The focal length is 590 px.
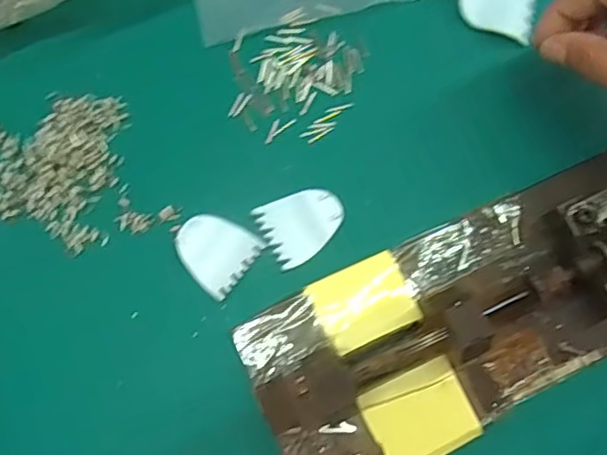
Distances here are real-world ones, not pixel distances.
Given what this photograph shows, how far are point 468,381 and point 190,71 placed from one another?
24.0cm

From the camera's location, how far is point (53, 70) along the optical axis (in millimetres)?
360

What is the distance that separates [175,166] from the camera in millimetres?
344

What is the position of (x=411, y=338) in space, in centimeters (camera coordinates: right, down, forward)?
(5.2, 5.4, 28.5)

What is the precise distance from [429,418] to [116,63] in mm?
274

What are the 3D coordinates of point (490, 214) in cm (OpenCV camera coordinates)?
(10.4, -0.7, 32.8)

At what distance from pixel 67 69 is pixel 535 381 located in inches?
12.82

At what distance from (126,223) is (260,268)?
8.3 cm

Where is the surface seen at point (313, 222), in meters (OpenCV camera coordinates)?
(0.006, -0.003, 0.331)

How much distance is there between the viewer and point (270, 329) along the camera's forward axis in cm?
31.8

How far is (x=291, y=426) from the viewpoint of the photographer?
1.006 feet

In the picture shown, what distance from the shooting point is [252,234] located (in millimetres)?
333

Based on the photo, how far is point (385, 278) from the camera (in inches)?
12.49

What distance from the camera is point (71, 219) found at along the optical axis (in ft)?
1.112

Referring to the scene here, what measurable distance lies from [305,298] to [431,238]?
0.255 feet

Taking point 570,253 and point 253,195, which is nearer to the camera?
point 570,253

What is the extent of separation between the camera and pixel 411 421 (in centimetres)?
30.4

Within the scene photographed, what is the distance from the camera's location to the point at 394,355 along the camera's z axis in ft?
0.919

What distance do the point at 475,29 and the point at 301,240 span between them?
16.7cm

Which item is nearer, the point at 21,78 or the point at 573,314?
the point at 573,314

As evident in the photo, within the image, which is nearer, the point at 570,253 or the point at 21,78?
the point at 570,253
